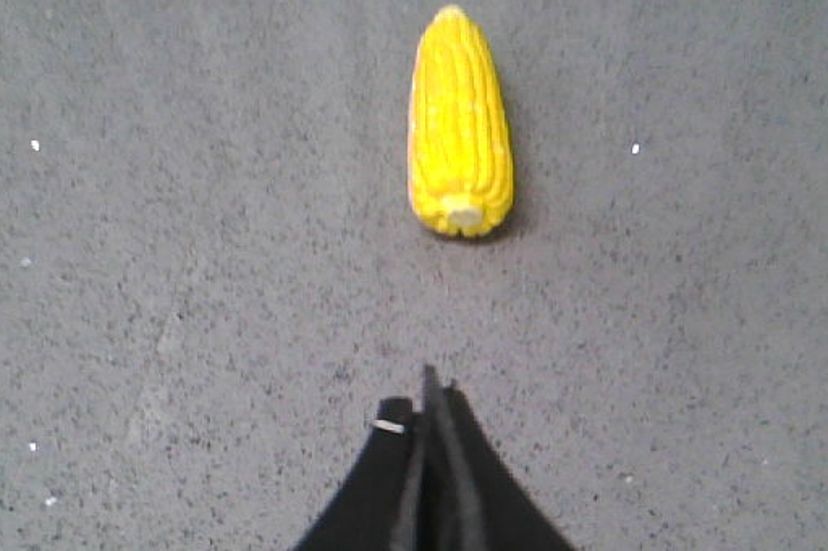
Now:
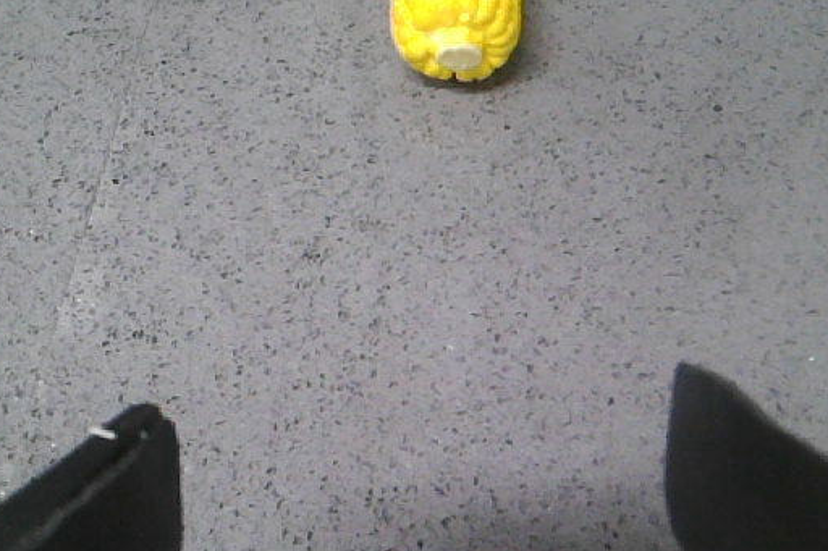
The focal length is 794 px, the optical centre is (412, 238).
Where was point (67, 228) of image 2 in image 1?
[139, 354]
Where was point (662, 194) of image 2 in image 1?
[634, 326]
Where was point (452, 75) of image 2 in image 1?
[458, 231]
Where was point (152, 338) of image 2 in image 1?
[207, 444]
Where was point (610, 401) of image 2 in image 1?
[595, 497]
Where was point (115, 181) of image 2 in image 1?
[180, 317]
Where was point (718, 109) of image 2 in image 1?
[679, 259]
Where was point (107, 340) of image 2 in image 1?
[169, 445]
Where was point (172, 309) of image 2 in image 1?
[224, 420]
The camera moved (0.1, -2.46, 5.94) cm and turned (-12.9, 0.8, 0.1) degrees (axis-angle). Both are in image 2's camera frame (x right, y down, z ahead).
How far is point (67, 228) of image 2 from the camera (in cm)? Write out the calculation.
In image 1: (139, 354)
Lens distortion: small
With the camera's turn undone = (139, 354) rotated by (12.9, -0.8, -0.1) degrees = (129, 175)
Shift in x = 129 - 67 = 62 px
Pixels from centre = 129 - 412 = -283 px
Depth = (focal length * move right - pixels from centre * move ahead) / shift = (794 * 0.1 - (-283) * 5.94) / 62 = (79.4 - (-1681.02)) / 62 = 1760.42 / 62 = 28.4 cm
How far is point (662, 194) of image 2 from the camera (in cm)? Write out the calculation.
In image 1: (634, 326)
Lens distortion: small
With the camera's turn undone = (634, 326) rotated by (12.9, -0.8, -0.1) degrees = (622, 146)
Shift in y = 146 - 194 = -48 px
Pixels from centre = 146 - 238 = -92 px
Depth = (focal length * move down - pixels from centre * move ahead) / shift = (794 * (-2.46) - (-92) * 5.94) / (-48) = (-1953.24 - (-546.48)) / (-48) = -1406.76 / (-48) = 29.3 cm
